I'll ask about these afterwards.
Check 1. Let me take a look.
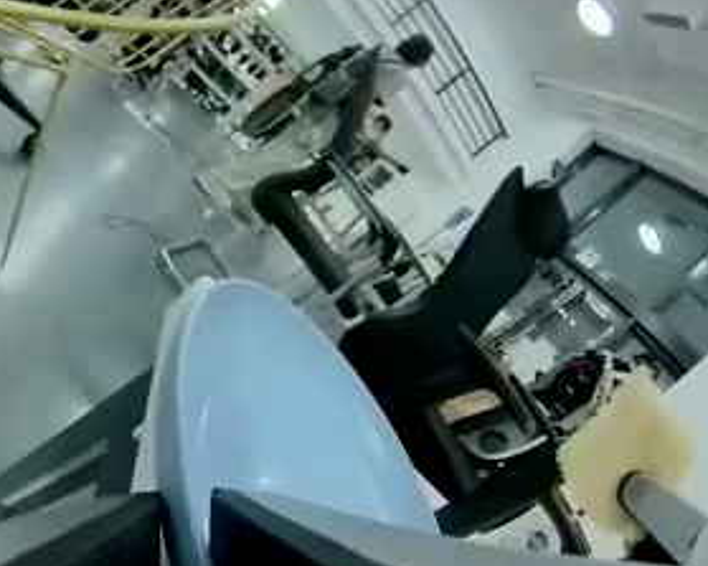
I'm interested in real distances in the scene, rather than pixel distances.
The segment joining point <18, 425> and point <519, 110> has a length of 7.259 meters.
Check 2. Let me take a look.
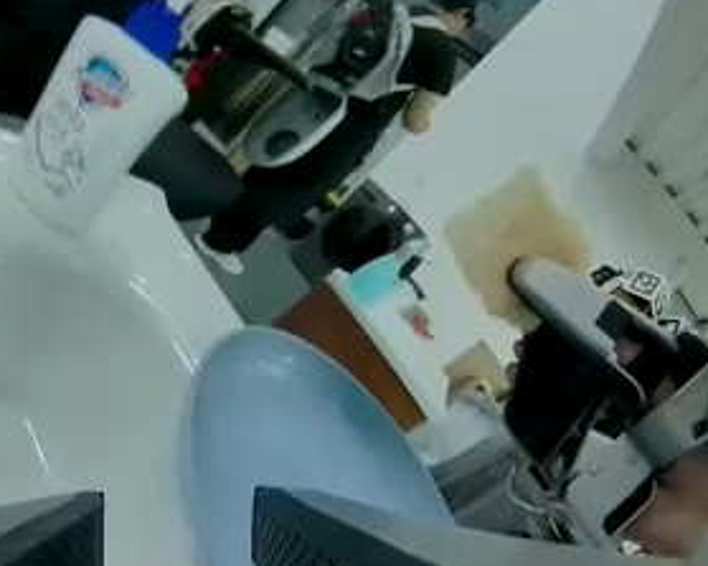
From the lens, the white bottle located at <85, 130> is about 0.163 meters away.
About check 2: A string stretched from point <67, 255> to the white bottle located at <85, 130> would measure 0.073 meters.
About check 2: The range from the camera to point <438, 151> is 3.381 meters.
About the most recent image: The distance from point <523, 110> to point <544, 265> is 3.672 meters.
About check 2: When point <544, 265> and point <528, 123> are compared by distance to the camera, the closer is point <544, 265>.
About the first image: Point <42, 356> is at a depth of 0.519 meters.
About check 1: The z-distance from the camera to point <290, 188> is 1.135 meters.
